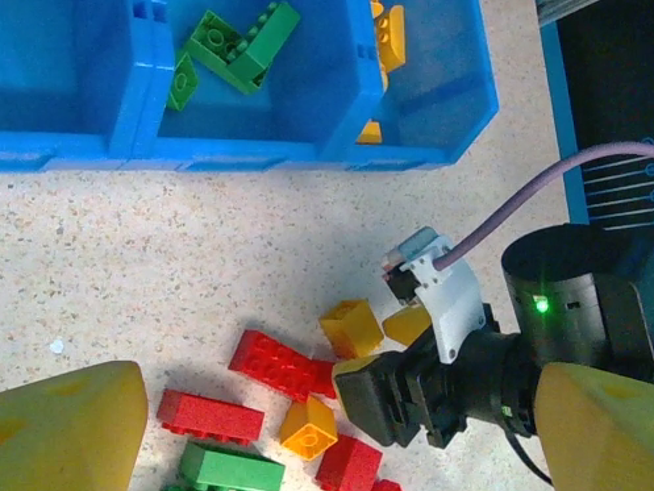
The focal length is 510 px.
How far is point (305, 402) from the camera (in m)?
0.39
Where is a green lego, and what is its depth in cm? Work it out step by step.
Pixel: (213, 469)
Edge pixels: (180, 462), (281, 482)
Size in pixels = √((281 - 180)² + (482 - 462)²) = 103 px
Actual size ≈ 7.0 cm
Depth = focal length × actual size / size in pixels = 510 × 7.0 / 103 = 34.7 cm
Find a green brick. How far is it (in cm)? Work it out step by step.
Pixel: (183, 83)
Edge pixels: (178, 111), (190, 57)
Size in pixels = √((190 - 178)² + (111 - 57)²) = 55 px
Actual size ≈ 4.0 cm
Depth = focal length × actual size / size in pixels = 510 × 4.0 / 55 = 37.1 cm
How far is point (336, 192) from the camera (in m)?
0.47
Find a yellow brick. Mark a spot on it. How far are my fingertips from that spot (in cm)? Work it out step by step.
Where the fingertips would meet: pixel (338, 390), depth ≈ 9.3 cm
Yellow brick: pixel (309, 429), depth ≈ 38.3 cm
Forward = object depth - fingertip depth = 38.3 - 9.3 = 29.0 cm
Right of the fingertips ≈ -1.8 cm
Down from the fingertips ≈ 13.7 cm
Straight-line distance = √(forward² + right² + down²) = √(29.0² + (-1.8)² + 13.7²) = 32.1 cm
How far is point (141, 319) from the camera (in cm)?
34.5
